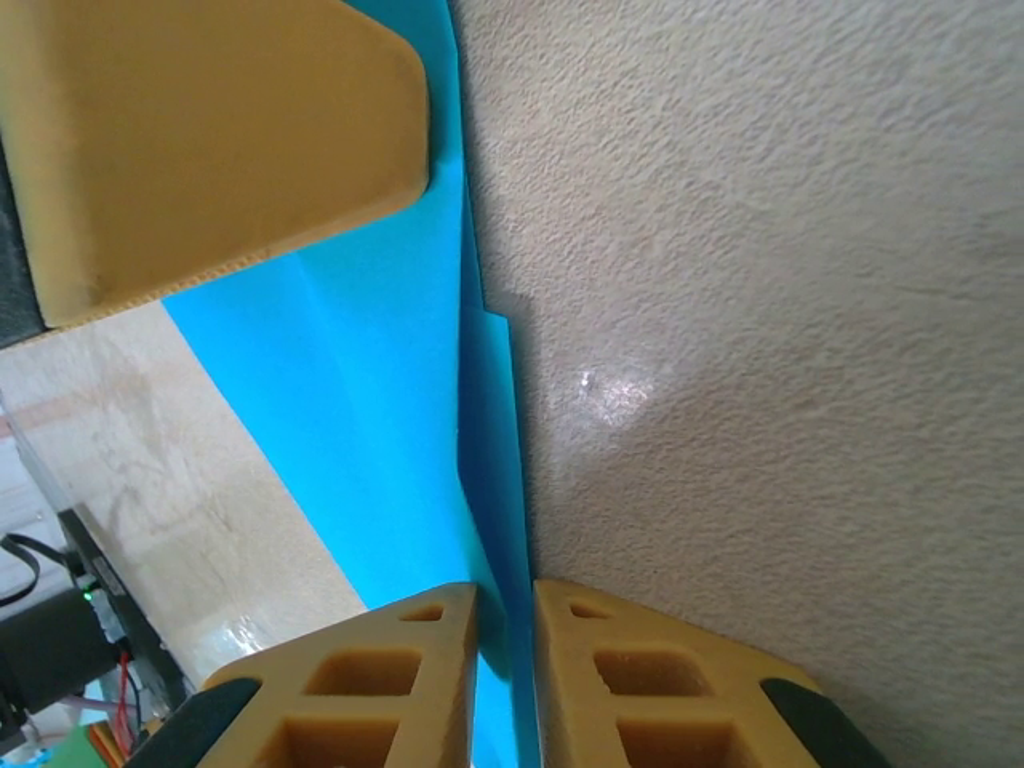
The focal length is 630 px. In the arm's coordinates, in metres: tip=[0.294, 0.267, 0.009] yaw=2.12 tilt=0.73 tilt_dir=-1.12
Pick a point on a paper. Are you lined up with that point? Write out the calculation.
Paper: at (383, 416)
Going straight down, the gripper lands at: (512, 607)
Error right in the picture ≈ -0.025 m
Error up in the picture ≈ 0.025 m
Picture right, in the arm's axes = (cos(yaw), sin(yaw)) = (cos(2.12), sin(2.12)) = (-0.522, 0.853)
Picture up, in the arm's axes = (-sin(yaw), cos(yaw)) = (-0.853, -0.522)
Move = error right × picture right + error up × picture up = -0.025 × (-0.522, 0.853) + 0.025 × (-0.853, -0.522) = (-0.008, -0.034) m
New position = tip + move = (0.294, 0.267) + (-0.008, -0.034) = (0.286, 0.233) m
Distance to move = √((-0.008)² + (-0.034)²) = 0.035 m
Lined up (within 0.02 m)? 0.035 ≥ 0.02, so no
